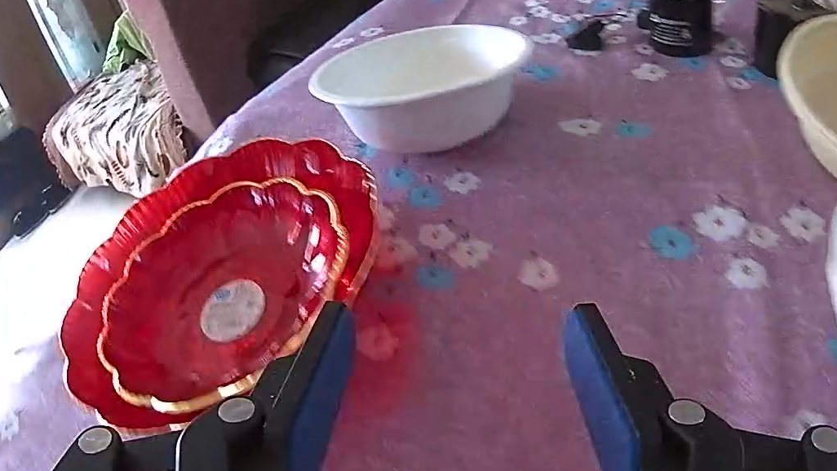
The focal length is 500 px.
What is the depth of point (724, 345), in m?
0.19
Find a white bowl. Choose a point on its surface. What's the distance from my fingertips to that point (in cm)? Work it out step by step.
Where the fingertips would meet: pixel (461, 320), depth ≈ 12.9 cm
White bowl: pixel (399, 114), depth ≈ 28.1 cm
Forward = object depth - fingertip depth = 28.1 - 12.9 = 15.2 cm
Right of the fingertips ≈ -3.4 cm
Down from the fingertips ≈ -7.5 cm
Distance = √(forward² + right² + down²) = √(15.2² + (-3.4)² + (-7.5)²) = 17.3 cm
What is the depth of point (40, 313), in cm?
144.5
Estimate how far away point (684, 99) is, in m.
0.33
